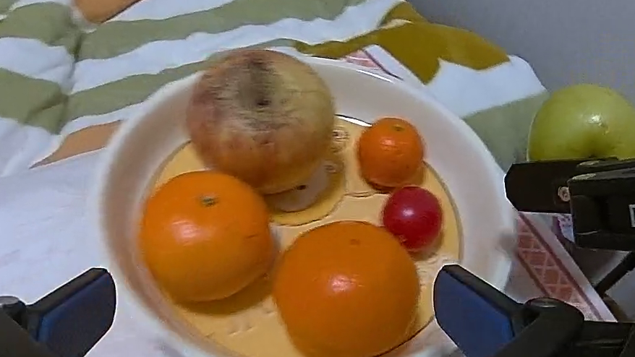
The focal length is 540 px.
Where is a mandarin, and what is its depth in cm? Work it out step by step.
Pixel: (204, 233)
Endpoints: (140, 251), (268, 220)
Apparent span = sqrt((268 - 140)^2 + (251 - 220)^2) = 132 px
Real span: about 5.5 cm
Distance from the camera = focal length * real span / apparent span = 540 * 5.5 / 132 = 22.5 cm
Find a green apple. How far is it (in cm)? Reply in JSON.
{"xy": [582, 122], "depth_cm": 17.7}
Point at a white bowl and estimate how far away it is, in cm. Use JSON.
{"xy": [152, 135], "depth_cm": 28.3}
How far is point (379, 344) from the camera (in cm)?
19.5
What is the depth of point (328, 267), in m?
0.201
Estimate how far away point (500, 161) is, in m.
0.498
